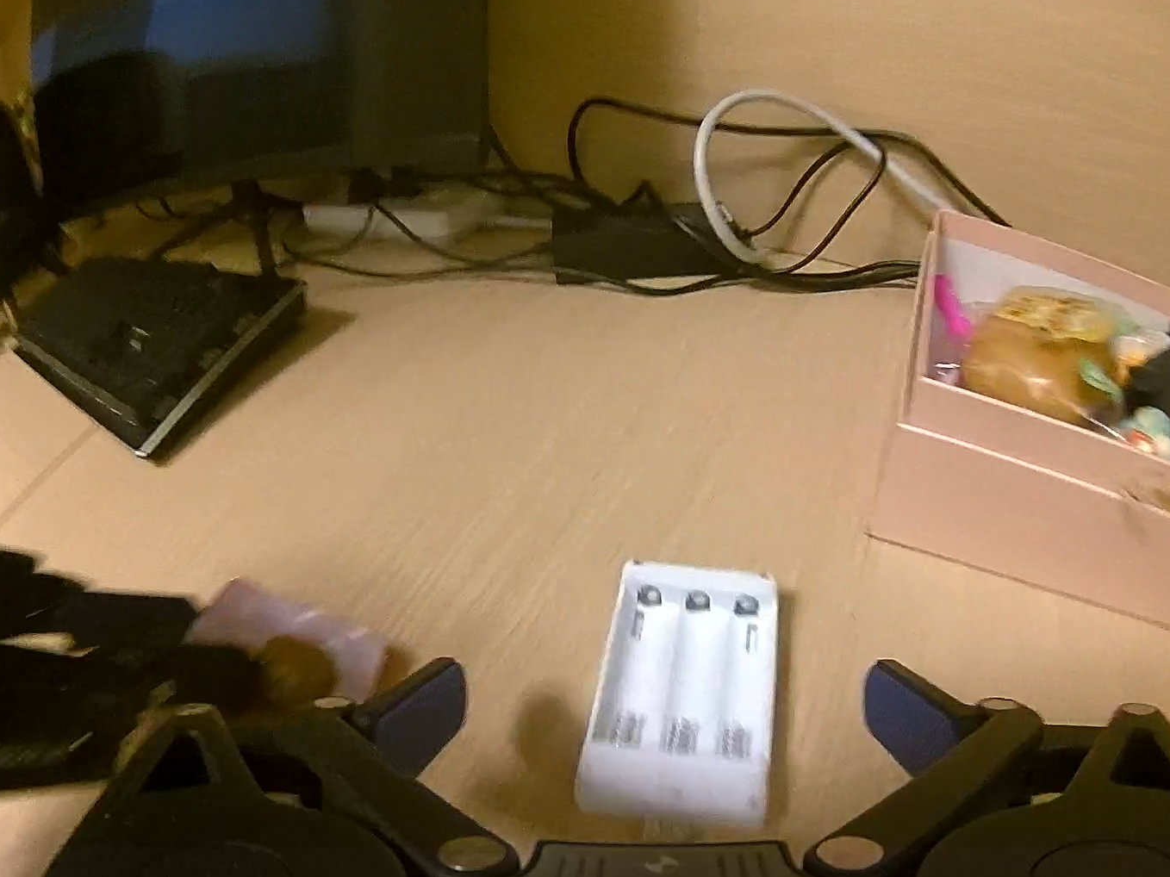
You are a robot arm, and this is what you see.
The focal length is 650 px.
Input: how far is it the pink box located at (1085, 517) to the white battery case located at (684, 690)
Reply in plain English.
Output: distance from the pink box to the white battery case is roughly 5.6 inches
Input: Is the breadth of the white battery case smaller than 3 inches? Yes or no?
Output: yes
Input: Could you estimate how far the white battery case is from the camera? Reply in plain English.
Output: The white battery case lies at roughly 6.8 inches from the camera.
